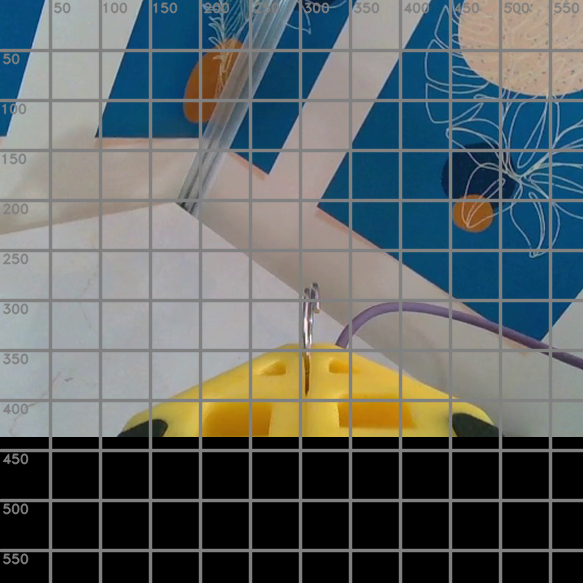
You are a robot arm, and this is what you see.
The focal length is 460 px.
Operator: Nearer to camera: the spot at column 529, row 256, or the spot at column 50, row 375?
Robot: spot at column 50, row 375
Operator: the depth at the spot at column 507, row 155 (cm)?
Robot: 68.1
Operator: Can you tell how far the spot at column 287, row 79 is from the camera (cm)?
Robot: 81.2
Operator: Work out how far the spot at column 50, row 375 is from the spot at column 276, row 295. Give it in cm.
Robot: 37.2
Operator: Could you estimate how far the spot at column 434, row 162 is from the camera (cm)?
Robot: 72.7
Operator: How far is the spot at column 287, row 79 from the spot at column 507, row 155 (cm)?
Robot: 39.3
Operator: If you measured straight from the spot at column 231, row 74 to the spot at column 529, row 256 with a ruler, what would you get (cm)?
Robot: 58.6
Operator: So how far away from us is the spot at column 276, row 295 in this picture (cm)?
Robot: 74.9
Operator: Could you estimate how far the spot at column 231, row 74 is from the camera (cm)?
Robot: 81.9
